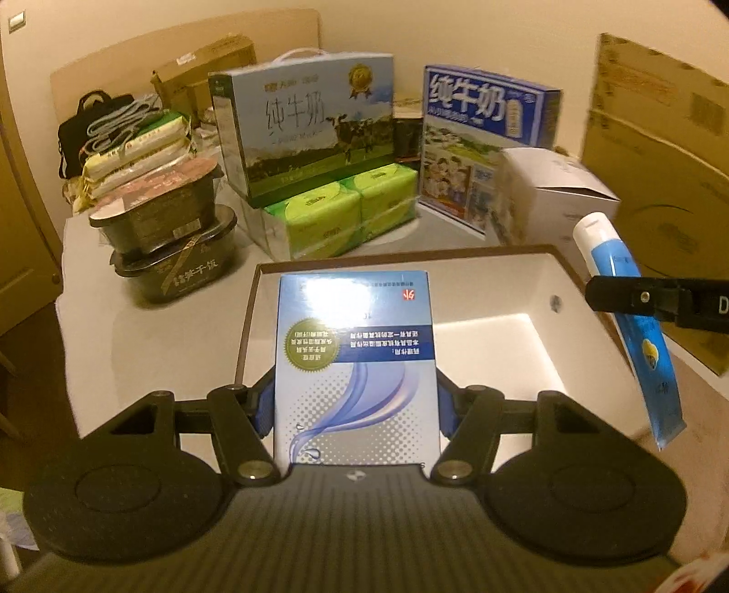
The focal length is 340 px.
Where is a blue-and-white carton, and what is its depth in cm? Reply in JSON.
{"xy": [355, 353], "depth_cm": 12.1}
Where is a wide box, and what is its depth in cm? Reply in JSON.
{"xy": [300, 124], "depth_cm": 44.2}
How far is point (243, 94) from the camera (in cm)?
36.6
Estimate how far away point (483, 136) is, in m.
0.482
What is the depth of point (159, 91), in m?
0.989
